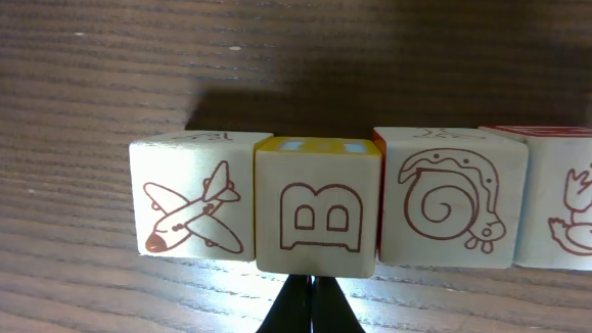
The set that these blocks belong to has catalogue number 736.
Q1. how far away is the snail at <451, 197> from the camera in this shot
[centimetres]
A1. 7.2

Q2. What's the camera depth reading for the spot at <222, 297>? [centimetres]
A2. 11.8

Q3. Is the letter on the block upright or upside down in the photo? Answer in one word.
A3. Upright

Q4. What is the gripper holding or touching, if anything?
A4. Nothing clearly held; its dark tip is by the letter block

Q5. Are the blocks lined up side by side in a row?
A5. Yes, they are.

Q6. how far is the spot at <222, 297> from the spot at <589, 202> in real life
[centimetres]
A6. 10.9

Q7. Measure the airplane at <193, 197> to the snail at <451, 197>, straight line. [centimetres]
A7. 5.9

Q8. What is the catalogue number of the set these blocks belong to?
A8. The set's catalogue number is 736.

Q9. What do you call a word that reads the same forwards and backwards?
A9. A palindrome

